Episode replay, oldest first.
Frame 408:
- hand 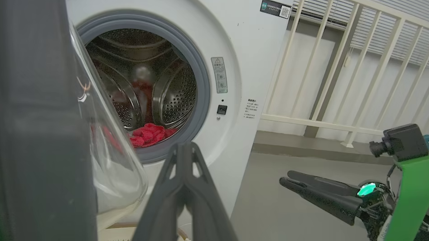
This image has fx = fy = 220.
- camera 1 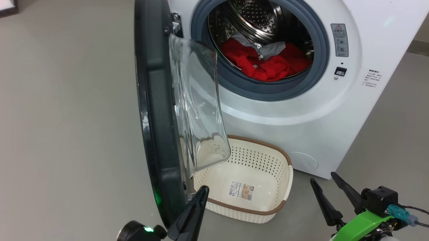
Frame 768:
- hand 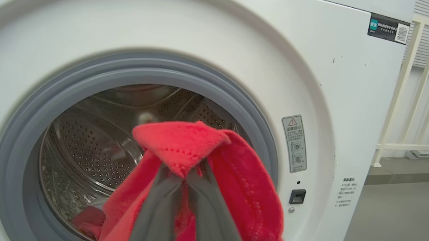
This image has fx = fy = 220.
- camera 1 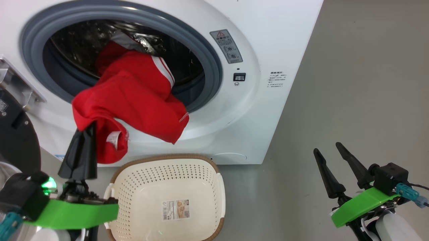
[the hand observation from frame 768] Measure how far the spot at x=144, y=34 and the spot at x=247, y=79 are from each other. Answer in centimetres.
11.5
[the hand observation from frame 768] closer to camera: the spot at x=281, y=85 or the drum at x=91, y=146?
spot at x=281, y=85
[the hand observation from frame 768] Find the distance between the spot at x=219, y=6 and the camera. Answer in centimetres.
20.6
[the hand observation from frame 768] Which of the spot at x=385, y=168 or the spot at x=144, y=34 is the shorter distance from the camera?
spot at x=144, y=34
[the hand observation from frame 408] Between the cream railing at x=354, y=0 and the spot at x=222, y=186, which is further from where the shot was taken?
cream railing at x=354, y=0
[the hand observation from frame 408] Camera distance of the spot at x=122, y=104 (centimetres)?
75.7
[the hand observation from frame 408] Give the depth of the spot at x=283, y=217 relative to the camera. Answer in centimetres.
91.1
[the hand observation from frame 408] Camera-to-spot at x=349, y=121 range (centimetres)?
172.8
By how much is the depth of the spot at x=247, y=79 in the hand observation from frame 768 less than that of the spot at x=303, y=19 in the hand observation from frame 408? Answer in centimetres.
122.4
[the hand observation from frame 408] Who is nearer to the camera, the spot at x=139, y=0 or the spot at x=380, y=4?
spot at x=139, y=0
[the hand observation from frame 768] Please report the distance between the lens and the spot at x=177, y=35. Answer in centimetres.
20.3
